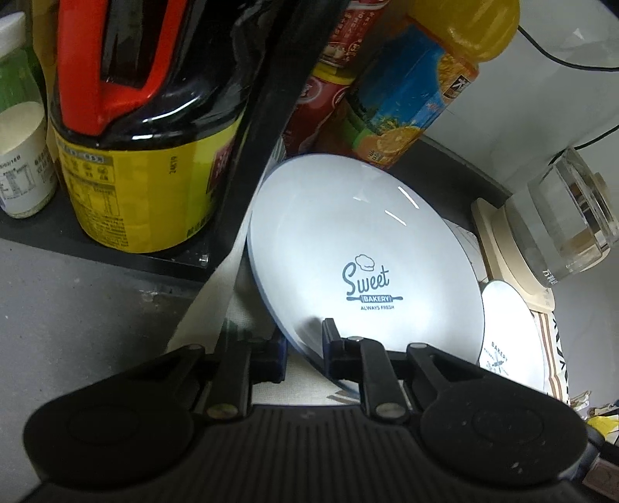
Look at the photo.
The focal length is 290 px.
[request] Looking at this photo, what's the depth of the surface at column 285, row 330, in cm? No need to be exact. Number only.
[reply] 14
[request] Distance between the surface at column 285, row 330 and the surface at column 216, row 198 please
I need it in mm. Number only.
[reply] 79
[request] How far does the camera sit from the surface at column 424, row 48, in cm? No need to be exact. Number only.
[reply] 15
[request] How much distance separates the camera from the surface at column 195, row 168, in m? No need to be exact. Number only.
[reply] 0.11
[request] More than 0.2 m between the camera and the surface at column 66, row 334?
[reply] no
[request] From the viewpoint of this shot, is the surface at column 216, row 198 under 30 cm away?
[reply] yes
